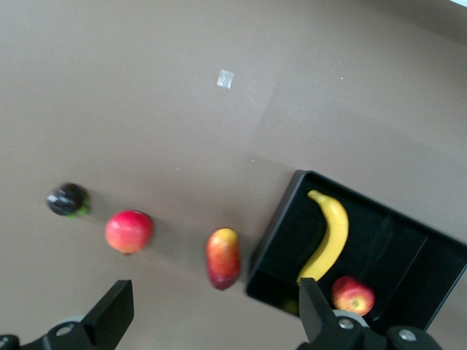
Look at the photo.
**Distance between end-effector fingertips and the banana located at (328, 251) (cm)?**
42.1 cm.

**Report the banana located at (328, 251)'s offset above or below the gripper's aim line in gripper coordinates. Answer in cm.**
11.0 cm down.

